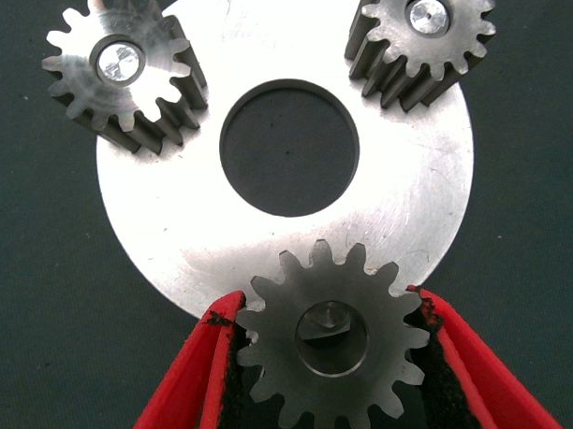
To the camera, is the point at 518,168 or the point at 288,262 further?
the point at 518,168

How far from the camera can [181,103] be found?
0.104 metres

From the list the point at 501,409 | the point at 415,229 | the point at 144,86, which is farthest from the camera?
the point at 415,229

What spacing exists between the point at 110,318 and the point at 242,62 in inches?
4.07

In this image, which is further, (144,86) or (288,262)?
(144,86)

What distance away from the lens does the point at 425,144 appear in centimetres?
12.8

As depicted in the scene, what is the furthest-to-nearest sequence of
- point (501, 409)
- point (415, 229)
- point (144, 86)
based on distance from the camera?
1. point (415, 229)
2. point (144, 86)
3. point (501, 409)

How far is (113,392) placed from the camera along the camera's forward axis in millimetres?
129

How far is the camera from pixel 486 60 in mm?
138

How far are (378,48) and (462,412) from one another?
0.096m

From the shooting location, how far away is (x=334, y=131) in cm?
13.4

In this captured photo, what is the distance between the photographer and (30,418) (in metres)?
0.128

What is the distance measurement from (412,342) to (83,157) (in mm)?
125

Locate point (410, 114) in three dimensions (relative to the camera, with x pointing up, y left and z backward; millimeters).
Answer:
(37, -45, -129)

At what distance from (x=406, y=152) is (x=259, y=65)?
62mm

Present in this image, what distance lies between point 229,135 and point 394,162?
6.1 centimetres

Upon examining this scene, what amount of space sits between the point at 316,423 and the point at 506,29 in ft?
0.518

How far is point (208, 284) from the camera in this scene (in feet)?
0.411

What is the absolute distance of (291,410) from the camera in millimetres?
75

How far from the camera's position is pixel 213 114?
0.417 ft

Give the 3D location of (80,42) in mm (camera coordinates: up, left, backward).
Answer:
(49, 58, -101)

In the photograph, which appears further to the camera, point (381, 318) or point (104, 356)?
point (104, 356)

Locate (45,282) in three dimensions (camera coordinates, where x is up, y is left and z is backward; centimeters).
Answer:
(-2.4, 8.6, -13.0)
